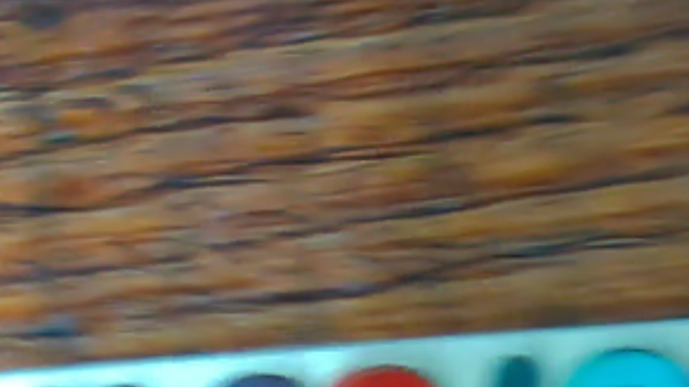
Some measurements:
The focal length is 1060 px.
Query: What depth would a depth sensor at the camera report for point (60,303)? Round it.
Result: From where the picture was taken, point (60,303) is about 32 centimeters away.
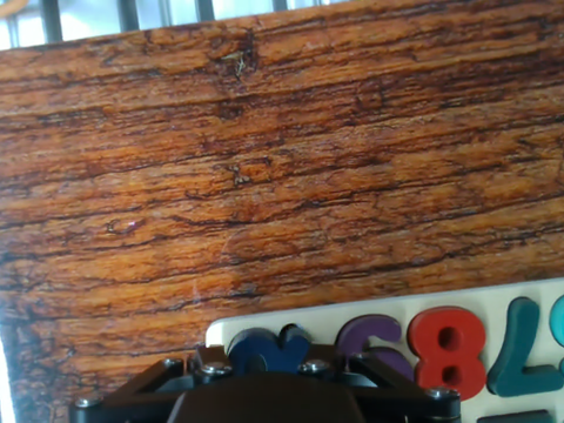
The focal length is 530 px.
Query: What depth would a depth sensor at the camera report for point (340,293)? Round it.
Result: From where the picture was taken, point (340,293) is about 28 centimeters away.
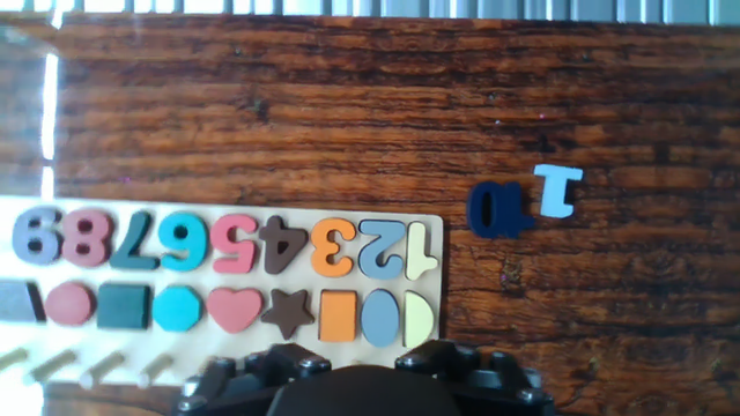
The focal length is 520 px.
Query: What depth would a depth sensor at the camera report for point (508,255)? Round it.
Result: From where the picture was taken, point (508,255) is about 43 centimeters away.
